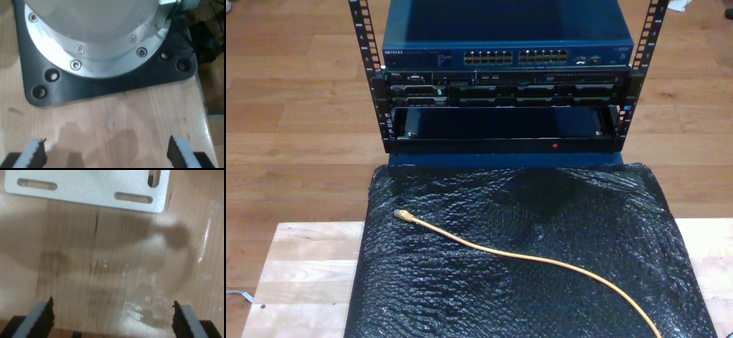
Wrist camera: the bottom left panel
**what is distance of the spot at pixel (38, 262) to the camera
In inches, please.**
~6.8 in.

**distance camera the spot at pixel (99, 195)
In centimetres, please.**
~16.3 cm.

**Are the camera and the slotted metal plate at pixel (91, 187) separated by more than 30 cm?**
No.

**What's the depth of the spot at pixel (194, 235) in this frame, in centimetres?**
~17.7 cm.

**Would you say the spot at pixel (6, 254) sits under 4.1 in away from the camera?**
No.

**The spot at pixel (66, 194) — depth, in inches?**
~6.3 in.

